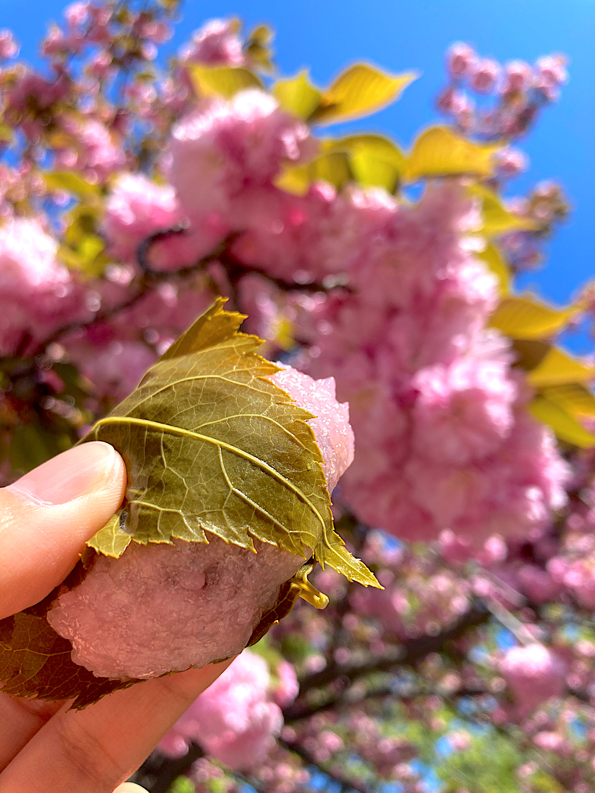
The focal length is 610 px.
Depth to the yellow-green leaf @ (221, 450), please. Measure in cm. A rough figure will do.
Looks like 10 centimetres.

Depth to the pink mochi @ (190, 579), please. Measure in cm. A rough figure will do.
Looks like 10 centimetres.

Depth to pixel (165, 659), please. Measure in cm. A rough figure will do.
Looks like 10 centimetres.

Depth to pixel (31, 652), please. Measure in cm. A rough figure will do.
Looks like 10 centimetres.

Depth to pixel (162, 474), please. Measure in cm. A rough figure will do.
Looks like 10 centimetres.

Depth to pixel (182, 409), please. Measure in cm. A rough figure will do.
Looks like 10 centimetres.

